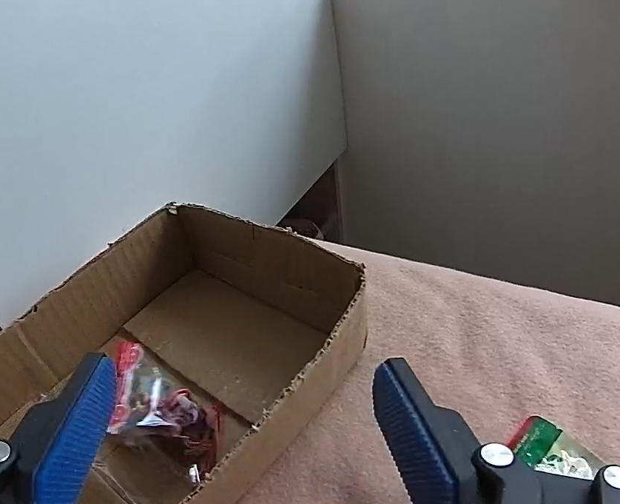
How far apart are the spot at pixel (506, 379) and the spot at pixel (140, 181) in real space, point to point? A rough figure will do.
Roughly 34 cm in a straight line.
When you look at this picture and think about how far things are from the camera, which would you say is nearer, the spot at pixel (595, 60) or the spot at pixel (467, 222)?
The spot at pixel (595, 60) is closer to the camera.
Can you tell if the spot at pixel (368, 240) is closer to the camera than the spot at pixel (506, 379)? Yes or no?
No.
